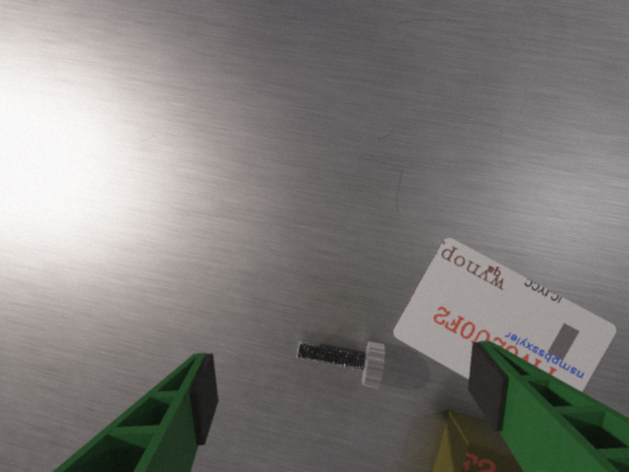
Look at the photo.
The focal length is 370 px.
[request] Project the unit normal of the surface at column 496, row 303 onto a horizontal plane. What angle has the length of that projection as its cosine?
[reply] about 90°
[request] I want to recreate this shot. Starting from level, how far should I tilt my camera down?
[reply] about 85°
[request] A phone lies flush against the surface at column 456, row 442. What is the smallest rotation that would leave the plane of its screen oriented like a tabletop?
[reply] about 90°
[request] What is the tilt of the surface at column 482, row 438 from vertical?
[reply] about 0°
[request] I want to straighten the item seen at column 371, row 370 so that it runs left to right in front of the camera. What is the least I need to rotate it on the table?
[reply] about 10°
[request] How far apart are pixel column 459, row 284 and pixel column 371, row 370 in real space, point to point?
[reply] about 2 inches
